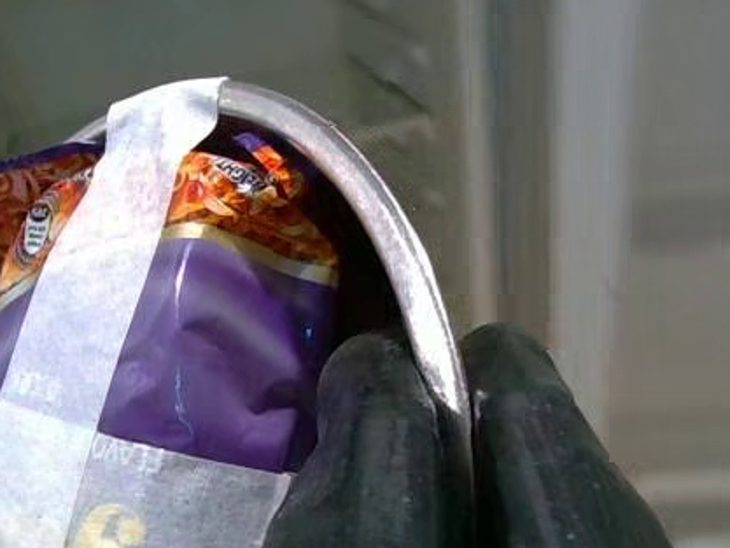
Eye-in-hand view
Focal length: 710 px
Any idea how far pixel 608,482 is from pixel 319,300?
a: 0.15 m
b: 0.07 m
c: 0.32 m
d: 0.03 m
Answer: b: 0.07 m
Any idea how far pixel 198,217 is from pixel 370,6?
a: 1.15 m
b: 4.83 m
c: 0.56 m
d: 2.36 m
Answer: c: 0.56 m
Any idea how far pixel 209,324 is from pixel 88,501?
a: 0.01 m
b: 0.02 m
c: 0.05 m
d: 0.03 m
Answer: d: 0.03 m
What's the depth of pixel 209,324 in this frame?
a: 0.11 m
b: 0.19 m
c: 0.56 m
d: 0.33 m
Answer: a: 0.11 m
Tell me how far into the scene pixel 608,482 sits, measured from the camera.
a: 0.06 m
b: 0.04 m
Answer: a: 0.06 m
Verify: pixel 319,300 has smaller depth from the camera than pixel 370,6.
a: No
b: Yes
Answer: b: Yes
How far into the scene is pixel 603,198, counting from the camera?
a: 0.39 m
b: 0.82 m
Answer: a: 0.39 m
